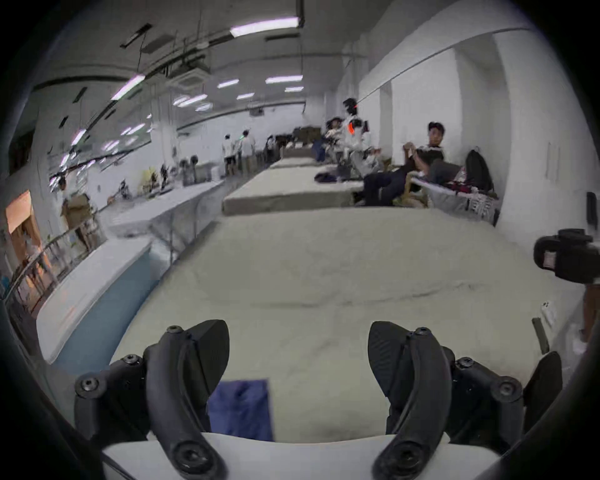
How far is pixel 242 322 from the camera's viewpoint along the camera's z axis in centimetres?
41.7

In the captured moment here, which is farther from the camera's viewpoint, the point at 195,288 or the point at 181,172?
the point at 181,172

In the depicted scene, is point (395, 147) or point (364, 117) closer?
point (395, 147)

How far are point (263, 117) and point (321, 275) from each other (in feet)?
24.555

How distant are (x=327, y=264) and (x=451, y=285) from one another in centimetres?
45.7

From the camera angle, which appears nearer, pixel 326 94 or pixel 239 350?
pixel 239 350

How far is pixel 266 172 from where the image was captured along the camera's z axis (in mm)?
2736

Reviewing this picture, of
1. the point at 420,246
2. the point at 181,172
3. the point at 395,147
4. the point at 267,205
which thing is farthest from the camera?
the point at 181,172

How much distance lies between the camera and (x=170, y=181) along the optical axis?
216.43 inches

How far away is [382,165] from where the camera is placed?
3.465 m

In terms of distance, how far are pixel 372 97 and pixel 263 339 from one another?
16.419 feet

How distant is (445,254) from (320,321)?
2.017 feet

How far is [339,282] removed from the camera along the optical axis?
0.534 meters

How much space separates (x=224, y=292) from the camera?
510mm

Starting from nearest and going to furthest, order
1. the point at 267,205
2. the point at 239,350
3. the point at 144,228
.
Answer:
1. the point at 239,350
2. the point at 144,228
3. the point at 267,205

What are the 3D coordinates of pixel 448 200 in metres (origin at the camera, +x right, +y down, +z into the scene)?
(1.407, -0.386, 1.270)

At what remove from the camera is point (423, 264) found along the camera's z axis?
56.8 cm

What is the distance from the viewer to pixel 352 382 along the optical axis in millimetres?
275

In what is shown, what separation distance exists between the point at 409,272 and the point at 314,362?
438mm

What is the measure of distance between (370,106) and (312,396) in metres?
5.207

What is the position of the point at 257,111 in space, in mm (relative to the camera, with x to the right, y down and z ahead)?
(-1696, -5168, 5746)

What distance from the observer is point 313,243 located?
73.6cm

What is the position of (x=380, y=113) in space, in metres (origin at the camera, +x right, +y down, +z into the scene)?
(1.777, -2.835, 3.034)
